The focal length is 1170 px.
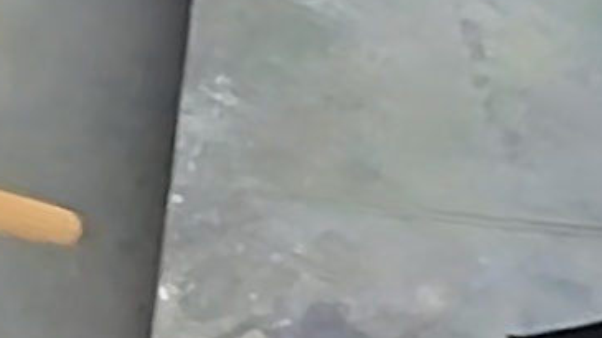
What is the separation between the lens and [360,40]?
1.732 m

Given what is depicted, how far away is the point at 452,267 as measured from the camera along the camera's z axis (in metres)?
1.621

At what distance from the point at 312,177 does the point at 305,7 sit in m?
0.262

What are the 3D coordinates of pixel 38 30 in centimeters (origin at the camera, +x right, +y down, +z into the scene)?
(-53.1, -28.1, 233.8)

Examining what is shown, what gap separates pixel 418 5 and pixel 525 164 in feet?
0.925

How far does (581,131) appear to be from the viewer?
169.9 centimetres

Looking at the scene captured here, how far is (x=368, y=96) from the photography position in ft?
5.615

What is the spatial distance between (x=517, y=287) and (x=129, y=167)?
3.121ft

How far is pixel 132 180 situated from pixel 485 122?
2.761ft

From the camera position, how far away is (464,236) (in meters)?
1.641

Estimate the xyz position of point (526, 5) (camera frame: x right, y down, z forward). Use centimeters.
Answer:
(33.0, -24.0, 175.3)

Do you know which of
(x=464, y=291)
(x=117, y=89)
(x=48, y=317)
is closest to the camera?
(x=464, y=291)

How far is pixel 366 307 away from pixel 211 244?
0.227 metres

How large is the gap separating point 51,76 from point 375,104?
856 mm

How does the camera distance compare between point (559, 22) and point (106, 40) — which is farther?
point (106, 40)

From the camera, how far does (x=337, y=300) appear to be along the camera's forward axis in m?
1.592

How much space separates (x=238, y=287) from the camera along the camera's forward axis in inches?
61.85

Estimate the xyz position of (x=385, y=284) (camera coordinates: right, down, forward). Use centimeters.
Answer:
(11.3, 15.6, 160.5)

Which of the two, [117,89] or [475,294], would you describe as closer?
[475,294]

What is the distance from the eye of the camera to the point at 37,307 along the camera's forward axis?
2.083m

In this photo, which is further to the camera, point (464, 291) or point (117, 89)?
point (117, 89)

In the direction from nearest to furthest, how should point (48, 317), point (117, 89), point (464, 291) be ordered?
1. point (464, 291)
2. point (48, 317)
3. point (117, 89)

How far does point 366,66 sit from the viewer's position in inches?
67.90
